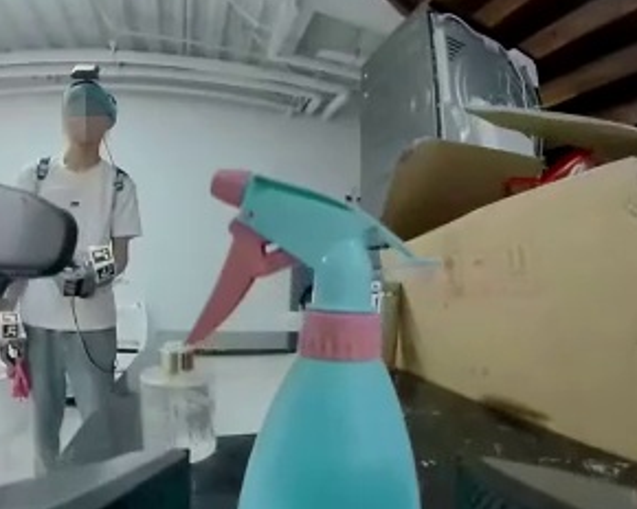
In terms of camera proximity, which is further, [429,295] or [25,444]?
[25,444]

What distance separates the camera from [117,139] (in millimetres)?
2293

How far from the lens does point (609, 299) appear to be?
250 millimetres

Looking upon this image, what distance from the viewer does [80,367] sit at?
3.090ft

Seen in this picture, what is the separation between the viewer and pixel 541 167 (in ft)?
2.570

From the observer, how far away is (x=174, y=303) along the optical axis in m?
2.321

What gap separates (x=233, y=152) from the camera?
2.599 metres

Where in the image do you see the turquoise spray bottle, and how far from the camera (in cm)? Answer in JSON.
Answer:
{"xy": [326, 501], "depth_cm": 9.1}

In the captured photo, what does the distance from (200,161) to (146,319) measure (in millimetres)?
1277

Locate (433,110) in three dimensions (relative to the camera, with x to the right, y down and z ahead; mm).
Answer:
(344, -438, 950)

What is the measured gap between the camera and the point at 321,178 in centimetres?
285.1

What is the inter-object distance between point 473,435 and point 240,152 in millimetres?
2645

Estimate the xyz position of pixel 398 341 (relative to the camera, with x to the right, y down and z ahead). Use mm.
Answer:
(154, 164, 608)

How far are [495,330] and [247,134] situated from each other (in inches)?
103.67

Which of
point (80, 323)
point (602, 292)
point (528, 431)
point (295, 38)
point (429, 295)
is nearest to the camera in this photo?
point (602, 292)

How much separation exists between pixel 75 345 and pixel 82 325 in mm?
77

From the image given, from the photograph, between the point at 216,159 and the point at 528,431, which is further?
the point at 216,159

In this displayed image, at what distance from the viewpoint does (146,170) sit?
92.54 inches
